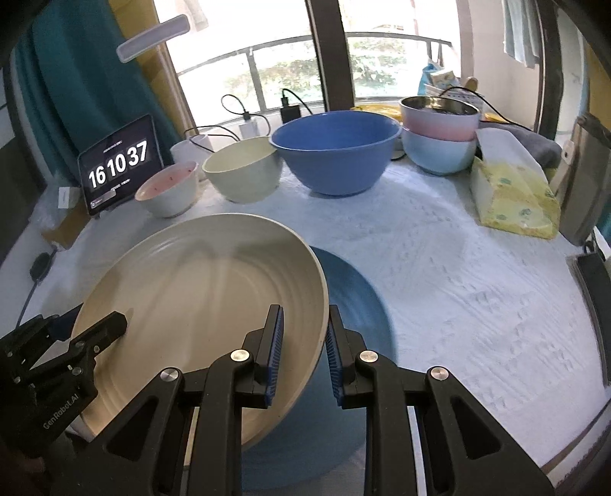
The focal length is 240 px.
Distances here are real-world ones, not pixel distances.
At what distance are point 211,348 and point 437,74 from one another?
495mm

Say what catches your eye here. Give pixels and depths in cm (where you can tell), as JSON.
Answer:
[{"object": "light blue bowl", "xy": [435, 156], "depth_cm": 25.6}, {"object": "cream plate", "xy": [199, 298], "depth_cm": 16.5}, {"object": "dark blue plate", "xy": [354, 305], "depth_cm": 16.9}, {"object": "pink bowl", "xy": [438, 114], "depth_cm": 21.0}, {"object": "yellow tissue pack", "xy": [512, 198]}]

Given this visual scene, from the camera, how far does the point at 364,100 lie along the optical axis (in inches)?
65.24

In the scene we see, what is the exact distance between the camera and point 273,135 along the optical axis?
0.278 m

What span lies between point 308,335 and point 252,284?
0.199 feet

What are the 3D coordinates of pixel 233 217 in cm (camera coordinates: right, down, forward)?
(-5.4, -2.5, 18.1)

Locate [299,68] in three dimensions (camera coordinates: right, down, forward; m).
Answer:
(-0.023, -1.460, 1.491)

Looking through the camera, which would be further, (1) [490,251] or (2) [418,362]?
(1) [490,251]

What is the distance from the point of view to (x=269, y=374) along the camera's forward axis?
0.073 metres

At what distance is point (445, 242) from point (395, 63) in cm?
211.8

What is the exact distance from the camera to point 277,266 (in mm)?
159

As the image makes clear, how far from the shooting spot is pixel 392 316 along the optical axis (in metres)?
0.171

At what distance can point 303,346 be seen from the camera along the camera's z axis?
11.9 centimetres

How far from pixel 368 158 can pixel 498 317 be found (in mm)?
197

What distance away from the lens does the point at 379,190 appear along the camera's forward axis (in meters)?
0.290

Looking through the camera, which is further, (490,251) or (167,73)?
(167,73)

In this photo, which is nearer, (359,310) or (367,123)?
(359,310)

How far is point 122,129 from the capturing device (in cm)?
38.3
